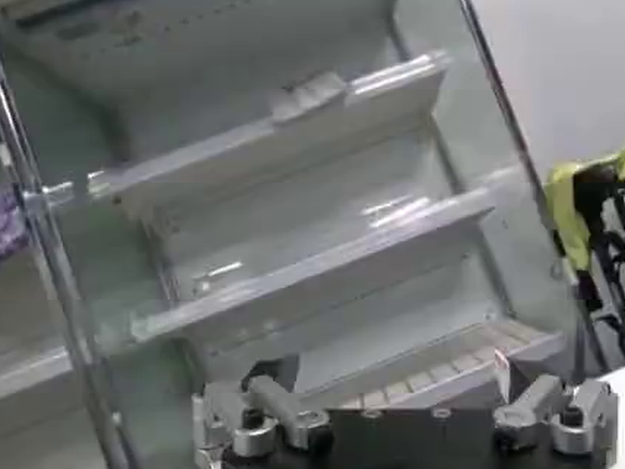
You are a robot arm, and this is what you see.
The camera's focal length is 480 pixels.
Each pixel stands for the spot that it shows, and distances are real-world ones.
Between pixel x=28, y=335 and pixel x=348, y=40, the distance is 51.2 inches.
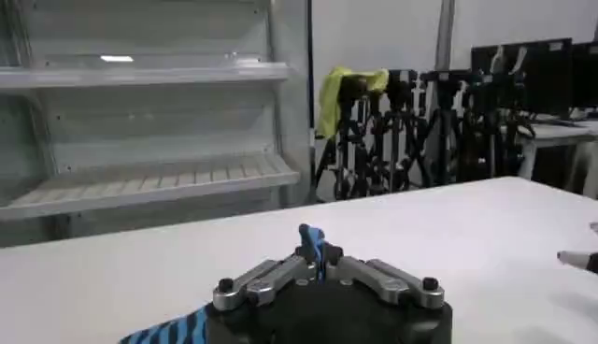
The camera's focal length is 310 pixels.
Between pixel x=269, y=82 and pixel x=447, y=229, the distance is 40.4 inches.
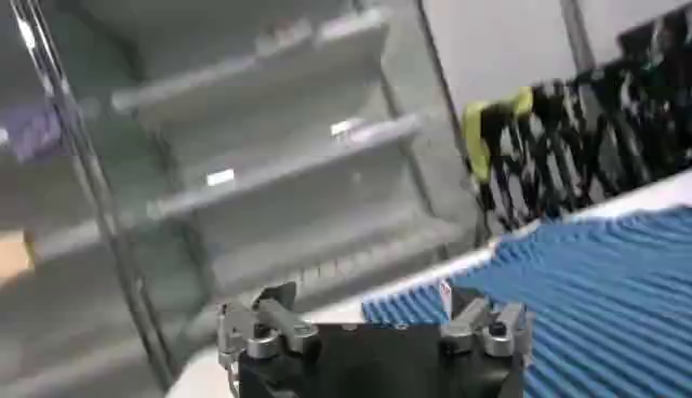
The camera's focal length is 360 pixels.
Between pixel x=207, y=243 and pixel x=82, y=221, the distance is 18.7 inches.
